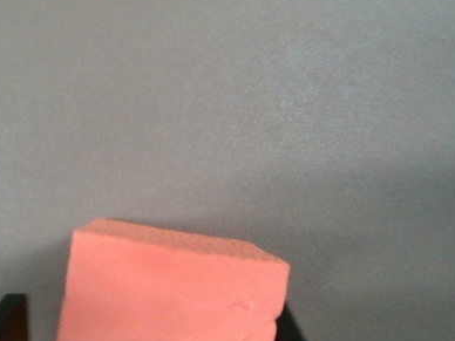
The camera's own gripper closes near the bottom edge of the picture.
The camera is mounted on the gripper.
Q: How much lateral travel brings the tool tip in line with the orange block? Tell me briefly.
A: 0.8cm right, roughly.
